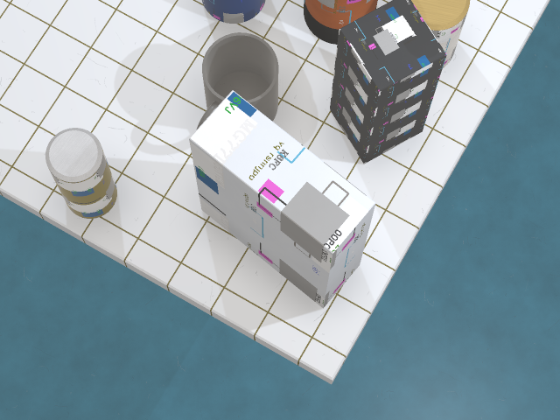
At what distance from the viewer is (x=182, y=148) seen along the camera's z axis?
141.7 cm

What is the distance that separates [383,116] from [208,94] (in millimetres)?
178

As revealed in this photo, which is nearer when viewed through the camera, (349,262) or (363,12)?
(349,262)

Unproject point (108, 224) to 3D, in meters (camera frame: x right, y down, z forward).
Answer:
(-0.174, 0.015, 1.394)

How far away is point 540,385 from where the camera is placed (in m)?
2.08

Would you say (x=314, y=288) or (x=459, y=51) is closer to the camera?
(x=314, y=288)

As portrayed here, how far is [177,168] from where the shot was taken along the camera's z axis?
141.1 centimetres

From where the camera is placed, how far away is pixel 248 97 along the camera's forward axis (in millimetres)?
1428

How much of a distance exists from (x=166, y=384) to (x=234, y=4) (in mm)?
837

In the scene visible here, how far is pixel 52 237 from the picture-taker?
84.42 inches

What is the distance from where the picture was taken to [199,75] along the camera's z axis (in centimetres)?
143.9

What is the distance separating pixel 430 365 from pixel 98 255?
1.760 feet

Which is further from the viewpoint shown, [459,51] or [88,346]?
[88,346]

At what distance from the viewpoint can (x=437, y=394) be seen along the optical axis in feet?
6.83

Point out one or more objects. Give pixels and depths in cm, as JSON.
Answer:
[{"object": "can", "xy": [81, 172], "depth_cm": 126.9}]

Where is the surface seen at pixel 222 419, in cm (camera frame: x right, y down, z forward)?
(-8.6, 31.4, 206.9)

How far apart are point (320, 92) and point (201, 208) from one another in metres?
0.18

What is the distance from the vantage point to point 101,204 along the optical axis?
53.44 inches
